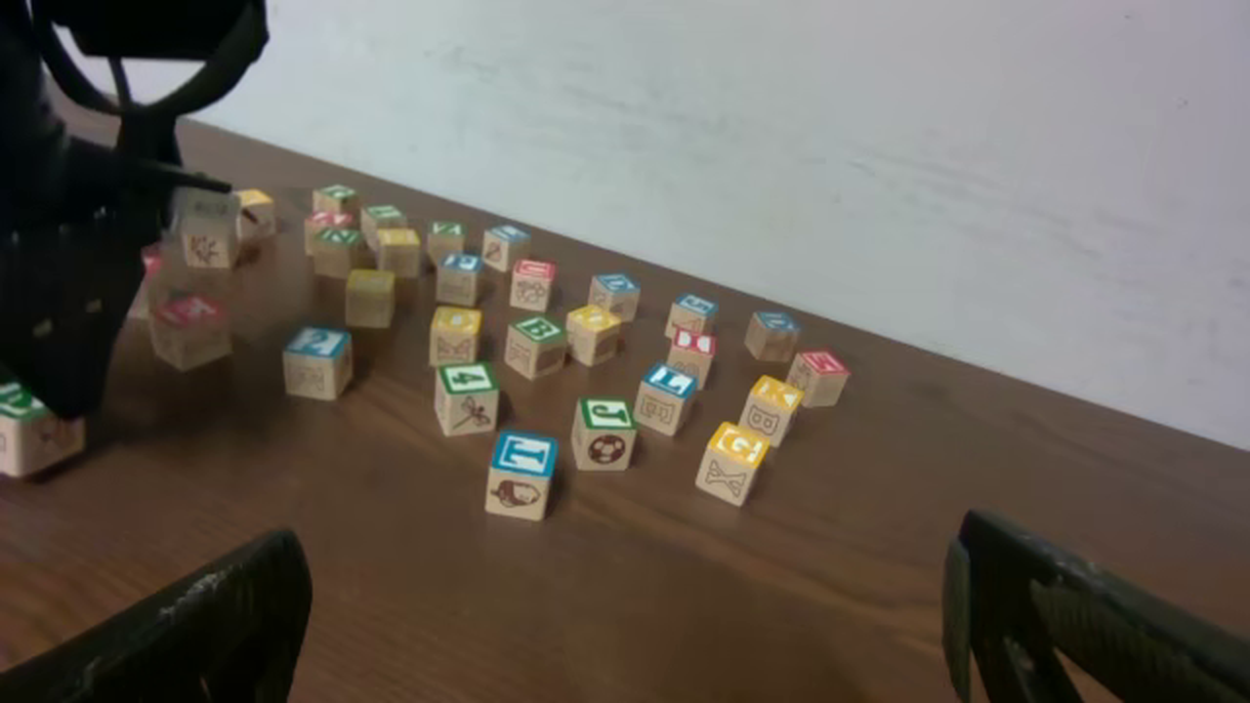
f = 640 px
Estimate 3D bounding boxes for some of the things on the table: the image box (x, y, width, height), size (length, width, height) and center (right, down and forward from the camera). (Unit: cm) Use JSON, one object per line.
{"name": "wooden alphabet block", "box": [486, 432, 73, 89], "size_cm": [3.1, 2.8, 3.3], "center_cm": [-5.3, 6.5, 32.6]}

